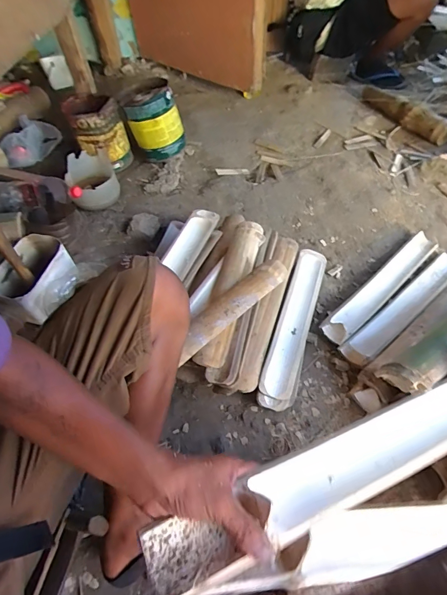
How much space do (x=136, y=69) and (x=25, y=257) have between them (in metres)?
1.291

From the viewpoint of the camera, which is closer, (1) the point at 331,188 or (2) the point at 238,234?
(2) the point at 238,234

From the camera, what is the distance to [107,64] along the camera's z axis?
1.739 m

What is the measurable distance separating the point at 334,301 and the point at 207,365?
0.385 m

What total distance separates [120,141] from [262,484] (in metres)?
1.170

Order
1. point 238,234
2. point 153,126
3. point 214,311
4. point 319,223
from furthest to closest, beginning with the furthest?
point 153,126 → point 319,223 → point 238,234 → point 214,311

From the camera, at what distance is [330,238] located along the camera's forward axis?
101.1 centimetres

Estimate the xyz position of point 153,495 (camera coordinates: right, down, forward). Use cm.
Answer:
(-6.3, 17.9, 32.2)

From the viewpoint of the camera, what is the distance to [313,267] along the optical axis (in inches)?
34.39

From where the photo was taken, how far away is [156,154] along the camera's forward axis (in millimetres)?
1224

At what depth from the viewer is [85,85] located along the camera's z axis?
47.35 inches

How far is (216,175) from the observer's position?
1.213 metres

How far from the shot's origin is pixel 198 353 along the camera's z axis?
0.704 meters

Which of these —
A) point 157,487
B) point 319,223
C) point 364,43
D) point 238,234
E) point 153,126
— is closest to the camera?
point 157,487

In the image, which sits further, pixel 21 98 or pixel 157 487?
pixel 21 98

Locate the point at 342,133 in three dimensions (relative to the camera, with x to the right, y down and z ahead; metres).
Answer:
(0.442, -0.612, 1.333)

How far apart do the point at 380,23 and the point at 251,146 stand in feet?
2.377

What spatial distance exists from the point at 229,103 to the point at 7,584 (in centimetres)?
163.2

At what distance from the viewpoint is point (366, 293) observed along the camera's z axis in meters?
0.873

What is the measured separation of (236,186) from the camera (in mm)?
1165

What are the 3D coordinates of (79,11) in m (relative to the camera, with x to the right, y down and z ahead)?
(-0.645, -1.285, 1.604)

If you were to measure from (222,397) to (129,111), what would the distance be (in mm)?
909

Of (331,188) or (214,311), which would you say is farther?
(331,188)
